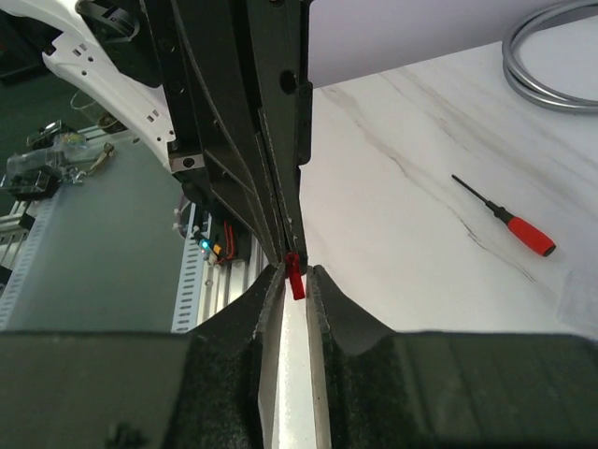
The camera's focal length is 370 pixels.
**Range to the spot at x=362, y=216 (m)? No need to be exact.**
Roughly 0.55m.

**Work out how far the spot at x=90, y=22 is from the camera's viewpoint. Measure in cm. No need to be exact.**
Roughly 27cm.

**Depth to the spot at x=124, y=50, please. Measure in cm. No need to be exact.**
Roughly 26cm.

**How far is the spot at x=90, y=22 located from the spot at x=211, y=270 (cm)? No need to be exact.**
Roughly 37cm.

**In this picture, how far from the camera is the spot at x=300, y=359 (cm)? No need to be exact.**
Roughly 46cm.

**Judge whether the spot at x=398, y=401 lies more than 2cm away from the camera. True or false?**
True.

